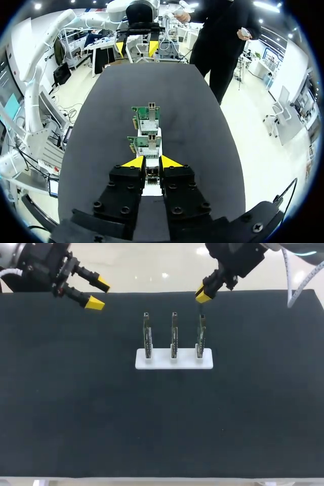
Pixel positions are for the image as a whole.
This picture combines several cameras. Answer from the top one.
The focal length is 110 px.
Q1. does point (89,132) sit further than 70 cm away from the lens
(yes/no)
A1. No.

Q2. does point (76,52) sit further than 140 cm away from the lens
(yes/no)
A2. Yes.

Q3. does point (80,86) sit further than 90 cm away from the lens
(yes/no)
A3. Yes.

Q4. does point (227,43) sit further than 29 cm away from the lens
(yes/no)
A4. Yes.

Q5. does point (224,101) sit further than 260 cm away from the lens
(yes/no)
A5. No.

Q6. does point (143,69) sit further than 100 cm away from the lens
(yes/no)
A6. No.

